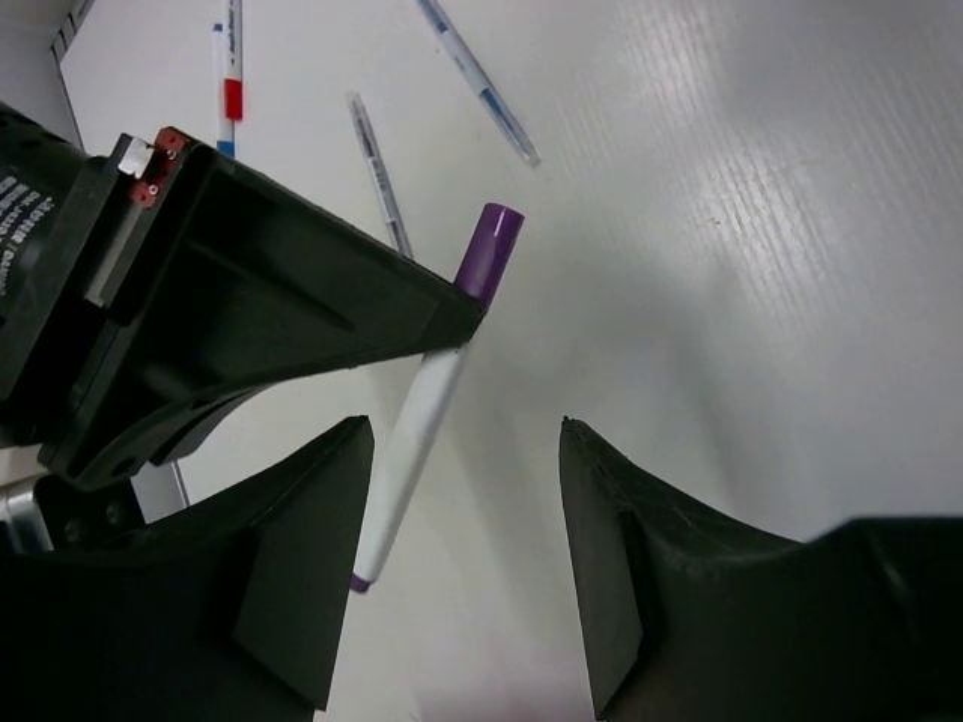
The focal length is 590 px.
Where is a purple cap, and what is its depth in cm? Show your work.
Location: (500, 224)
Edges: (471, 294), (506, 208)
Size in pixels = √((506 − 471)² + (294 − 208)²) = 93 px
Real size ≈ 2.6 cm
Distance = focal length × real size ÷ size in pixels = 590 × 2.6 ÷ 93 = 16.5 cm
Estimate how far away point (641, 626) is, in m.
0.074
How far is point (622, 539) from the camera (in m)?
0.083
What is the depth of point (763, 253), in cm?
27.9
